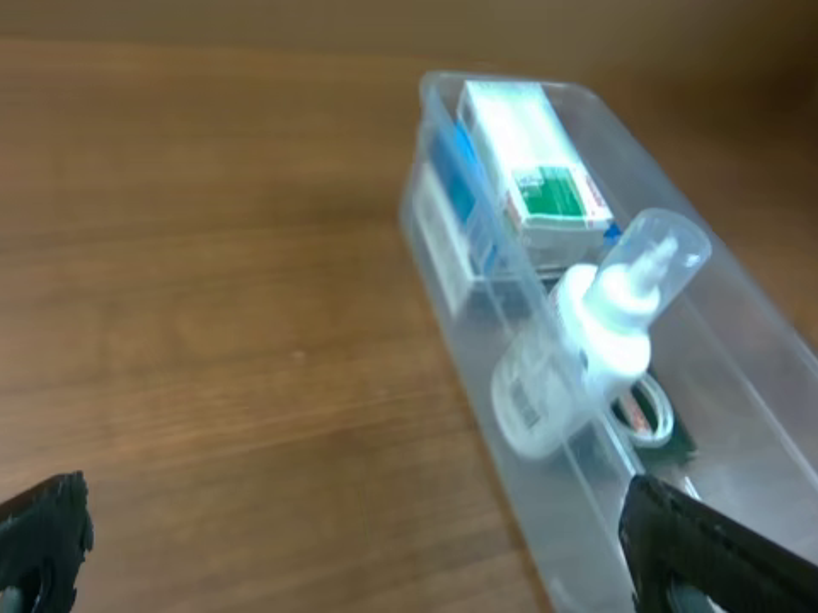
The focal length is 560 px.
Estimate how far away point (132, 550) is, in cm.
23.4
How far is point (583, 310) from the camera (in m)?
0.241
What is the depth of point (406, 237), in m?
0.396
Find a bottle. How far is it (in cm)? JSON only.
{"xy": [609, 298], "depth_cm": 23.0}
